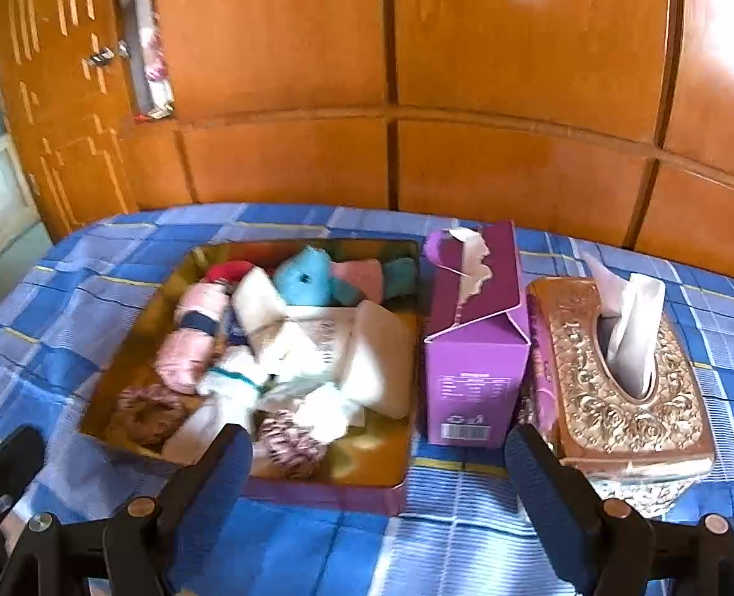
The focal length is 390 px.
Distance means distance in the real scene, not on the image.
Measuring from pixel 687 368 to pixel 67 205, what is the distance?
2.001 m

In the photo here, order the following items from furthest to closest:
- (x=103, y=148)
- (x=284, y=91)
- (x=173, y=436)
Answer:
(x=103, y=148)
(x=284, y=91)
(x=173, y=436)

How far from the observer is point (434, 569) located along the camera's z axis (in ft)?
0.669

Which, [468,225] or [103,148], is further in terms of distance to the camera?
[103,148]

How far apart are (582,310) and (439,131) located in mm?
358

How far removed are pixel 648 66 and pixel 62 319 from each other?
88.3cm

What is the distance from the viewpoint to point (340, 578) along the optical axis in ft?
0.665

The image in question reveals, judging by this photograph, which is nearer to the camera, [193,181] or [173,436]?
[173,436]

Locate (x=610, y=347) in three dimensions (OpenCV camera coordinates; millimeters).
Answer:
(154, 30, 208)

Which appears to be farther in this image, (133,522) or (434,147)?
(434,147)

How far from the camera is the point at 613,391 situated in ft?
0.607

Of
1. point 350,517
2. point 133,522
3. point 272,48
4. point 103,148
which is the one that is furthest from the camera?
point 103,148

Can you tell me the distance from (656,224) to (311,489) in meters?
0.596

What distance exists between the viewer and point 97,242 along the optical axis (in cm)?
61.5

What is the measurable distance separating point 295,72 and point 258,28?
95 millimetres

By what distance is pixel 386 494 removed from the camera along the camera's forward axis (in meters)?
0.214

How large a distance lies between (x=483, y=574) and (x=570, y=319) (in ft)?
0.599

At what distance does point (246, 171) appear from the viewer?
2.046 feet

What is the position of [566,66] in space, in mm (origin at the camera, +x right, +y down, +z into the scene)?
(253, -304, 385)

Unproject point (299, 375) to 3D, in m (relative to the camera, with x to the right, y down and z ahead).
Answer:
(-0.057, 0.065, 0.317)

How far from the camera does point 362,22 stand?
16.66 inches

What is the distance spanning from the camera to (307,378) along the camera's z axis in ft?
1.029

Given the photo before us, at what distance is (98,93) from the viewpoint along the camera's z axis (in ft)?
3.156
